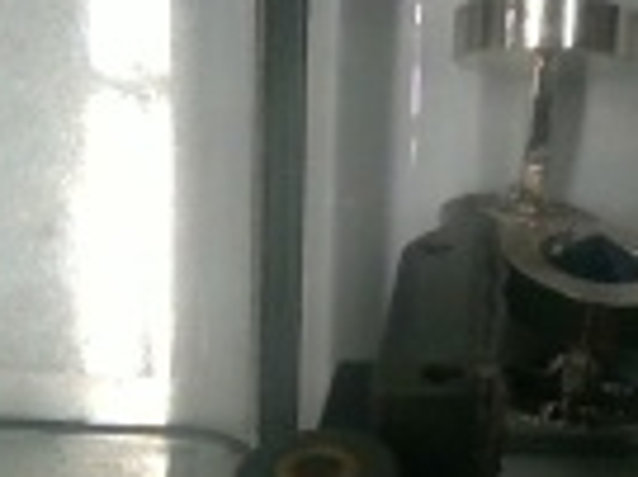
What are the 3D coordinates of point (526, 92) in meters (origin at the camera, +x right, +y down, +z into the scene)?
(0.023, -0.016, 0.111)

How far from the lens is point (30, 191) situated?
12.2cm

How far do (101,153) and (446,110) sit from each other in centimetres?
3.9

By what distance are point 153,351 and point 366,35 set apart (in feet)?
0.14

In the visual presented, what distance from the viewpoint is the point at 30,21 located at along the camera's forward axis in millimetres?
119

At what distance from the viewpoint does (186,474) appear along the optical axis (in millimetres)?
119

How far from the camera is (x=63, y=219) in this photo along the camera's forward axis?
0.398ft

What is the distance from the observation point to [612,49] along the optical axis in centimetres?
9.5

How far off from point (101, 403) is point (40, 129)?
0.03 m

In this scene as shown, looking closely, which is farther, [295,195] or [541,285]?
[295,195]

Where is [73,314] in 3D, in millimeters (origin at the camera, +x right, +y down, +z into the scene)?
(-27, 9, 123)

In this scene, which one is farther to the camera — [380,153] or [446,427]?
[380,153]

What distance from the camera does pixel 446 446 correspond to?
7.4 cm

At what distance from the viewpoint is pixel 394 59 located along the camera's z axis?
0.11m

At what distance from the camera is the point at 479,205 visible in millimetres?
113

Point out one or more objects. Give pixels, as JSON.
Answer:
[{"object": "small silver cufflink", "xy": [583, 276]}]
